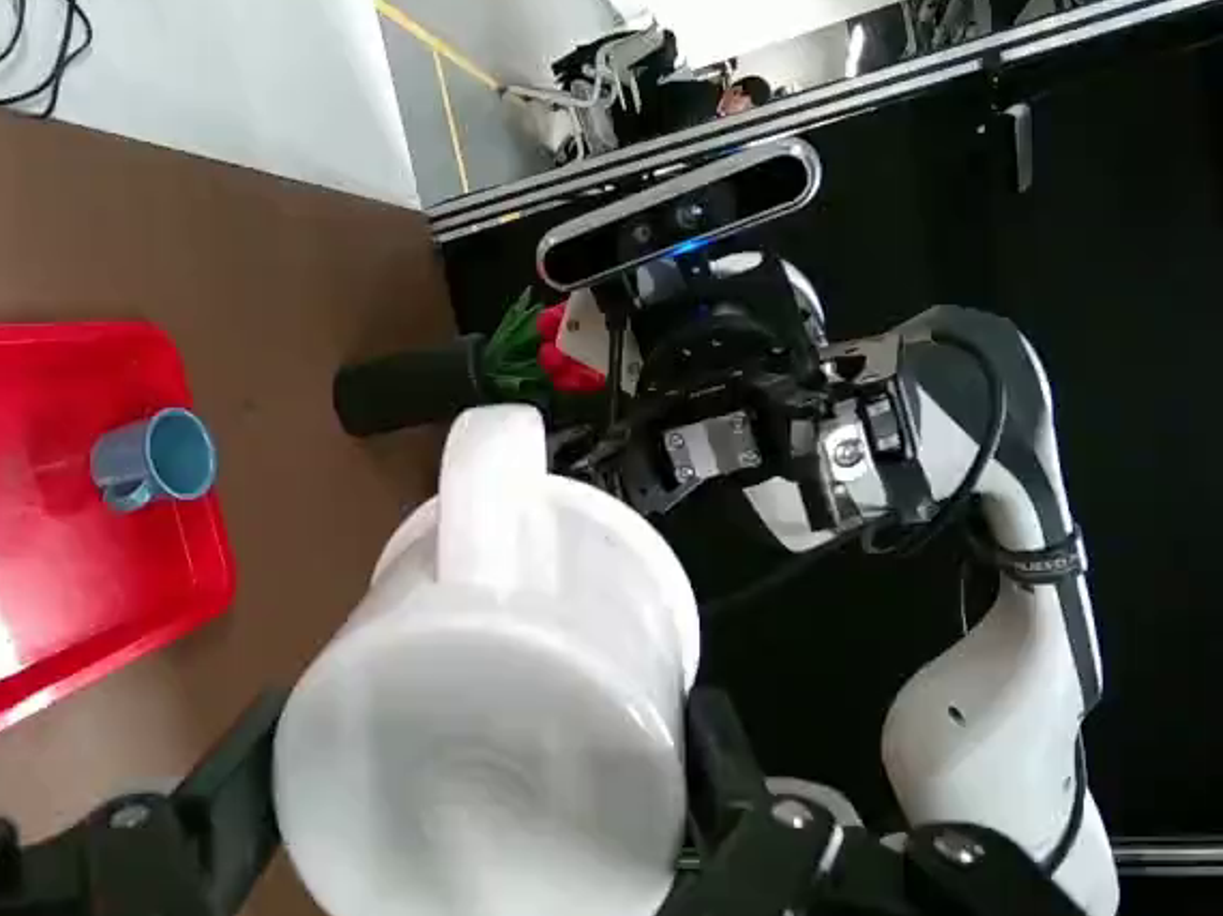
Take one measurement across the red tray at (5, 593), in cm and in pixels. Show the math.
Real size ≈ 27.4 cm
Opposite edges: (41, 324), (41, 706)
Apparent size = 706 - 324 = 382 px
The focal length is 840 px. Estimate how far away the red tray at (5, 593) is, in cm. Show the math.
Depth = focal length · real size / apparent size = 840 · 27.4 / 382 = 60.3 cm
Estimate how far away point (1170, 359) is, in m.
1.08
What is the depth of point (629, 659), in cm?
12.6
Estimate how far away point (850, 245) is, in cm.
119.2
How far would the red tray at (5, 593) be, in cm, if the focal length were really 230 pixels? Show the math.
Depth = focal length · real size / apparent size = 230 · 27.4 / 382 = 16.5 cm
